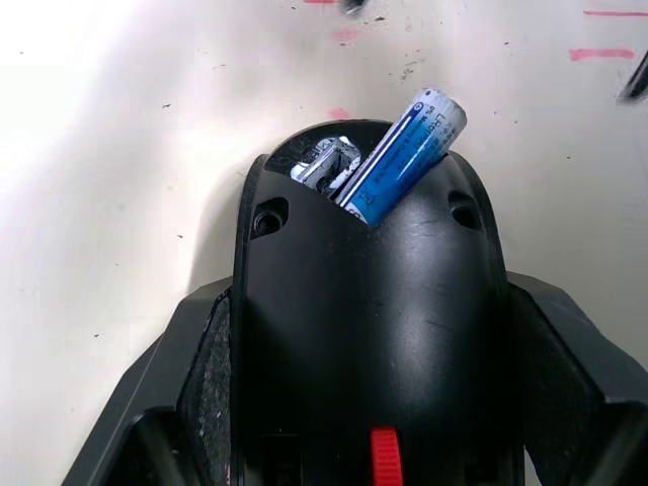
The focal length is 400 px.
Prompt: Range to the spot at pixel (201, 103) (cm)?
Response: 13.0 centimetres

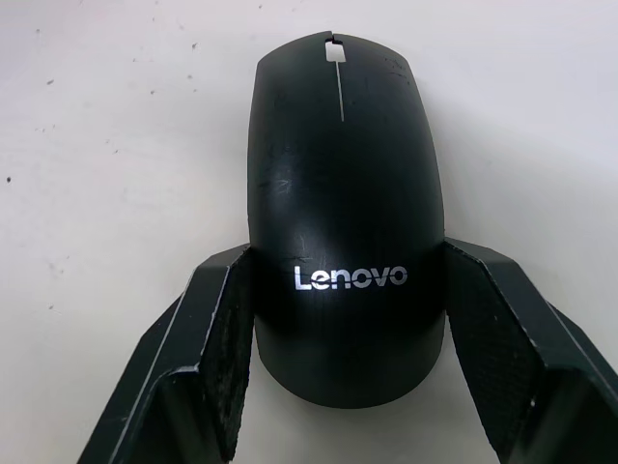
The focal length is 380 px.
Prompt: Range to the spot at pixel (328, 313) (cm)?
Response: 8.1 centimetres

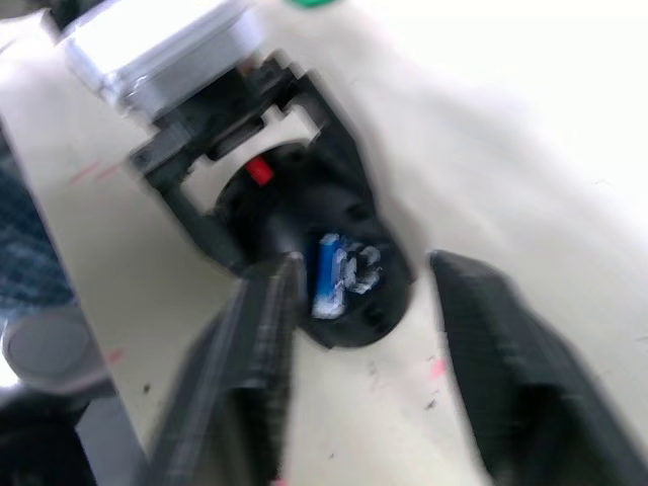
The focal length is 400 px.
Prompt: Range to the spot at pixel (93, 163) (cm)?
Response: 24.8 centimetres

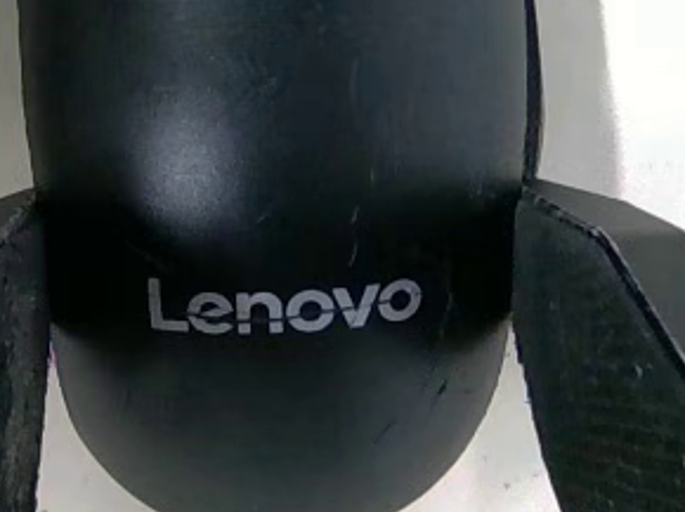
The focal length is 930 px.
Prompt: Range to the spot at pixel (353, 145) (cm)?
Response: 8.6 centimetres

